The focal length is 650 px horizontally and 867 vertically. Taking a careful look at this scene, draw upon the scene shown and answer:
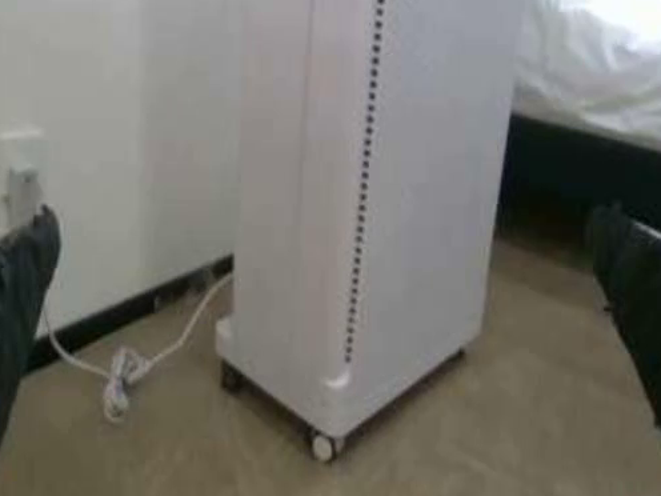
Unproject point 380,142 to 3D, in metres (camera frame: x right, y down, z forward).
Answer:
(0.079, -0.134, 1.080)

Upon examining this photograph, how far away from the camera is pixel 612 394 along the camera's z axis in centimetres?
155.6

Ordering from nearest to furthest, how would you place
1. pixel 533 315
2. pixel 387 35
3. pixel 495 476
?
1. pixel 387 35
2. pixel 495 476
3. pixel 533 315

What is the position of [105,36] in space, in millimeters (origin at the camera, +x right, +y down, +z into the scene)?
(-477, -337, 1321)

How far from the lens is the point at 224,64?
1.609 metres

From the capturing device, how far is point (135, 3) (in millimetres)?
1360

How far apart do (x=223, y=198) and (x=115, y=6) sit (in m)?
0.505

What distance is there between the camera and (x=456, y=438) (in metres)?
1.338

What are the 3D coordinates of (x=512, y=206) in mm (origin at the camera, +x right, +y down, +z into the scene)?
(706, -129, 2609)

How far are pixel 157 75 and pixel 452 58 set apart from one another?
0.671 metres

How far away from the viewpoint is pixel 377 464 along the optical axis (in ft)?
4.074

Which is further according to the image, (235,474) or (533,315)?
(533,315)

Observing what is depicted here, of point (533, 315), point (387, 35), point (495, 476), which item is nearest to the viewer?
point (387, 35)

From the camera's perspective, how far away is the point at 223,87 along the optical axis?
1621 millimetres

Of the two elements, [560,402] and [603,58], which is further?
[603,58]

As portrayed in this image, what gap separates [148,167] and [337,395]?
2.132 feet

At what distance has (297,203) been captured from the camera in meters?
1.143

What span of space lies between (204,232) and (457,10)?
811 mm

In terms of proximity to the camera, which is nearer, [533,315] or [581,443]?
[581,443]

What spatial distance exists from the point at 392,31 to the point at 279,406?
0.626 meters

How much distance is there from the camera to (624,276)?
0.395 ft

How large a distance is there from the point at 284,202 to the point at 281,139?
8.5 cm

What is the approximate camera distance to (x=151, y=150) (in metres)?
1.487
